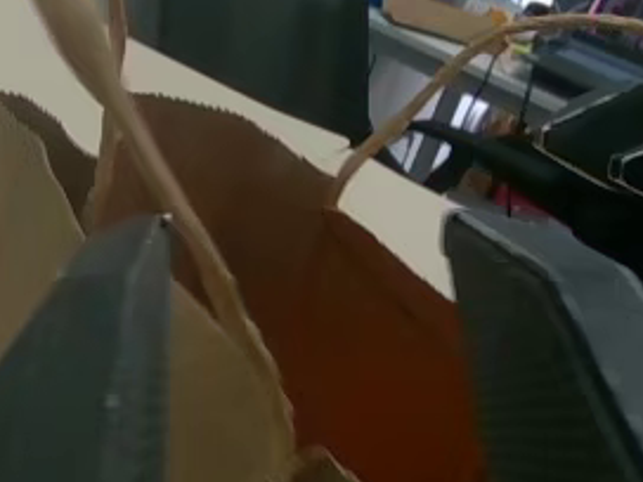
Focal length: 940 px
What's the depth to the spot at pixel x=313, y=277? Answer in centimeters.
26.1cm

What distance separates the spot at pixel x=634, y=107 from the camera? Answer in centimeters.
23.9cm

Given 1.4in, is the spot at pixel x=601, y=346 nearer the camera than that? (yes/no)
No

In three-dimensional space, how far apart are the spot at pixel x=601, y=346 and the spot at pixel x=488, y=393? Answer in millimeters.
20mm

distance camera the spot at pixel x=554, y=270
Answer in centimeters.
8.2cm

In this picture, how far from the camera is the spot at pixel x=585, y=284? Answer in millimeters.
80mm

